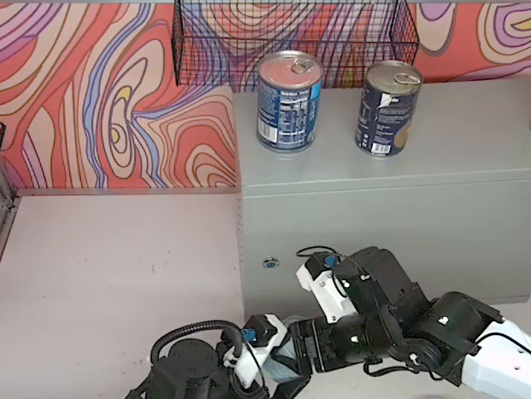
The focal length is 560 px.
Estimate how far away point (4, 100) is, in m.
1.097
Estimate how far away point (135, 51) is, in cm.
103.5
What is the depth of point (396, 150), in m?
0.795
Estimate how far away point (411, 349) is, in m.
0.555
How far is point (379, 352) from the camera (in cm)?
63.6
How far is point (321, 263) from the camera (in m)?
0.714
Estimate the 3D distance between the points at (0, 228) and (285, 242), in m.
0.675
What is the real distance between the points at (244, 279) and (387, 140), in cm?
34.9
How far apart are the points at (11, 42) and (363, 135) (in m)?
0.667
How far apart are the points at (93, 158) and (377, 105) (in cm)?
70.0
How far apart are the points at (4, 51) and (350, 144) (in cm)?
66.4
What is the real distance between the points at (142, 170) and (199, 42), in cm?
32.8
